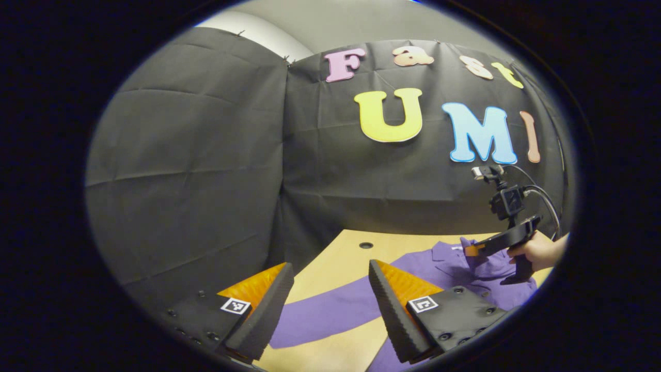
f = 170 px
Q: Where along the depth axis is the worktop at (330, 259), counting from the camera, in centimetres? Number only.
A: 54.7
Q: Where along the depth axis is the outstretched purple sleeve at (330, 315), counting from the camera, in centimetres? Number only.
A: 27.1
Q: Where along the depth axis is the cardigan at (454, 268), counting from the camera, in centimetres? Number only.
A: 33.7
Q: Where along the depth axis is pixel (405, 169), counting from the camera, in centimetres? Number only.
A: 70.0
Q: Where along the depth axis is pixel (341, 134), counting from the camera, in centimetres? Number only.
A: 84.4
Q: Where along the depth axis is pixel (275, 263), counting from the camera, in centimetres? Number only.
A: 100.7
